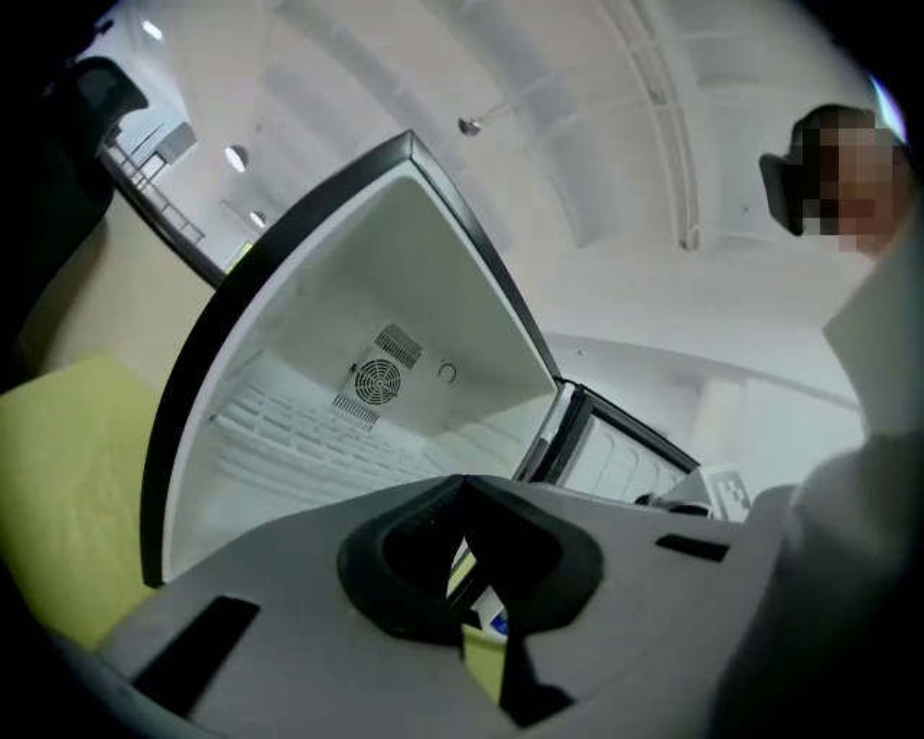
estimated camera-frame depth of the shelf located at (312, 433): 0.220 m
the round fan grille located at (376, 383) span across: 0.077 m
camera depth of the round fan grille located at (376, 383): 0.358 m
